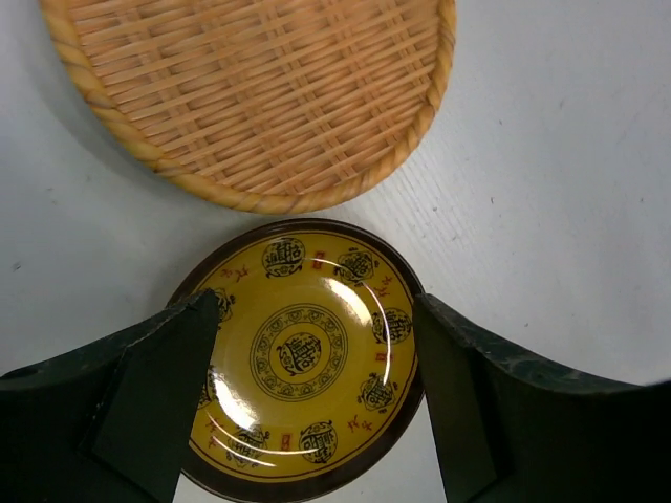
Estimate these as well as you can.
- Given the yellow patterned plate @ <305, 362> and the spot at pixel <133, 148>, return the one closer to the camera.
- the spot at pixel <133, 148>
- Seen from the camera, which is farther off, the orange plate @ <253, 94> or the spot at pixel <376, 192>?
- the spot at pixel <376, 192>
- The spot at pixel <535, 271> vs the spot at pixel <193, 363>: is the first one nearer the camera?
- no
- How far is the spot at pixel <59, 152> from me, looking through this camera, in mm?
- 170 mm
